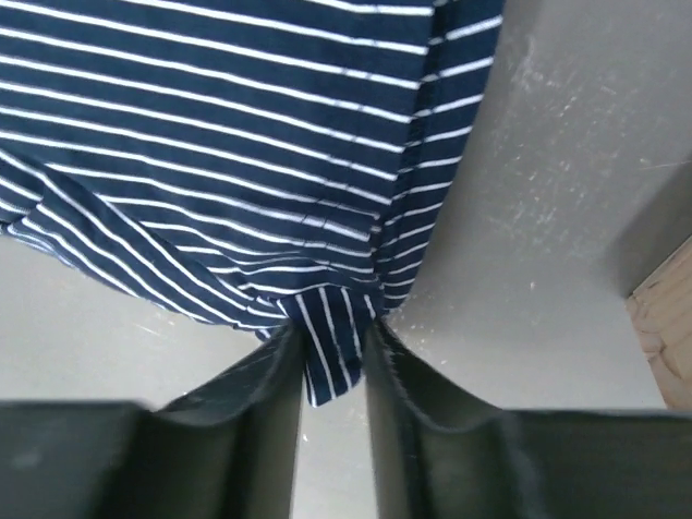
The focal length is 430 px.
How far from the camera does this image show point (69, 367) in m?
0.221

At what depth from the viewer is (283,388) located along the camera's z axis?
0.090 m

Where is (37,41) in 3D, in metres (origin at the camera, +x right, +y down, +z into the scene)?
(-0.071, -0.050, 0.098)

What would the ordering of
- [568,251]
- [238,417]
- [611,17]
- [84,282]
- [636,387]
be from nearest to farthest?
[238,417] → [611,17] → [568,251] → [636,387] → [84,282]

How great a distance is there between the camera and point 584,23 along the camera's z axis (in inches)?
3.51

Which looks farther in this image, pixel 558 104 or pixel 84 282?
pixel 84 282

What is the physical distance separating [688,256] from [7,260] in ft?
0.793

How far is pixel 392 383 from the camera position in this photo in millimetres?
86

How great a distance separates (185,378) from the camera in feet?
0.665

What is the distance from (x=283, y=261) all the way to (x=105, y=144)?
0.180ft

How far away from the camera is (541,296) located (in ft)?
0.430

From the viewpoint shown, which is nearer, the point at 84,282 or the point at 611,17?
the point at 611,17

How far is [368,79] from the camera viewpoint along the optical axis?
8.9 cm

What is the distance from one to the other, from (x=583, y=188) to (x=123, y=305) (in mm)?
175

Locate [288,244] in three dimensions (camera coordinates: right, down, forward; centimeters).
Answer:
(-1.5, -0.4, 11.3)

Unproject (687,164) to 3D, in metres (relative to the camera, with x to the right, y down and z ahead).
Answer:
(0.081, -0.023, 0.100)

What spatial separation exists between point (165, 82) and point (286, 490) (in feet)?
0.318

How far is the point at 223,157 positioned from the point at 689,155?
11.0cm

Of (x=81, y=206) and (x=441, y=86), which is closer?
(x=441, y=86)

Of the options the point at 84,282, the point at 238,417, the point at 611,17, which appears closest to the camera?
the point at 238,417

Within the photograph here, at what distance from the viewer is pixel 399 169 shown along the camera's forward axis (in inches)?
3.93

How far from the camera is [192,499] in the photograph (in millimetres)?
45
